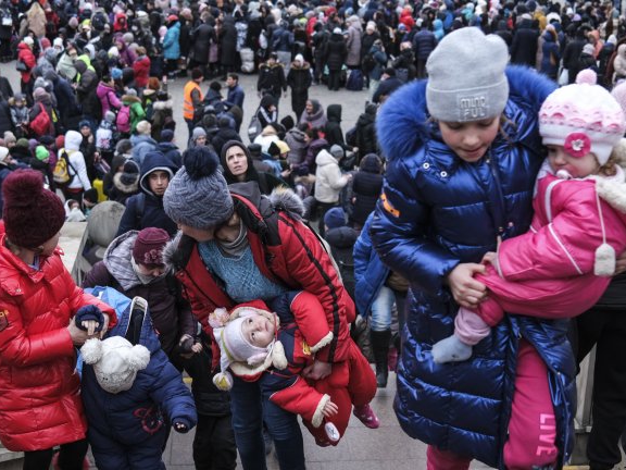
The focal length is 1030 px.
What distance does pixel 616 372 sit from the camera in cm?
469

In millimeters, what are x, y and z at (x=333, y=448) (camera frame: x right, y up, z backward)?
(119, -1259, -6085)

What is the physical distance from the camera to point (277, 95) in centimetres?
2054

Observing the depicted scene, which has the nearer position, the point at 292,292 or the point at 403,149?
the point at 403,149

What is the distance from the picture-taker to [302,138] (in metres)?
15.1

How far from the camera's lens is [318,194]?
13.7 m

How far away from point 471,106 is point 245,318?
5.71 ft

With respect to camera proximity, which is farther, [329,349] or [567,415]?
[329,349]

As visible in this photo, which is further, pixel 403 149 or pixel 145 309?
pixel 145 309

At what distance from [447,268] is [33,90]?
17.2m

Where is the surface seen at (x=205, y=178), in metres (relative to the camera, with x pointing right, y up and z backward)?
(-0.47, 0.25, -4.57)

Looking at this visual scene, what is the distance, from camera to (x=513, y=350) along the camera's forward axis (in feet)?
12.5

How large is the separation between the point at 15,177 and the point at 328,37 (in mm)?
19752

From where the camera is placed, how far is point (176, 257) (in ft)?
16.1

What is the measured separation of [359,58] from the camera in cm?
2435

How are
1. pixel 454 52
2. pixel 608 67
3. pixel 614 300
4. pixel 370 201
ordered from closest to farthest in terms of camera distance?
pixel 454 52
pixel 614 300
pixel 370 201
pixel 608 67

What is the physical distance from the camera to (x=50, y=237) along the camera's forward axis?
4.67 meters

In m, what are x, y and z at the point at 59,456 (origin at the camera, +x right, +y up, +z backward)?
(-1.29, -1.12, -5.26)

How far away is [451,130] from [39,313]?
7.17ft

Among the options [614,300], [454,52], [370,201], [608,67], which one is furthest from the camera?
[608,67]

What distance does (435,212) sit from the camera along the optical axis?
381 centimetres

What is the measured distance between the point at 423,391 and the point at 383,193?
790 mm

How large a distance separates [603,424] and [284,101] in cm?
1890
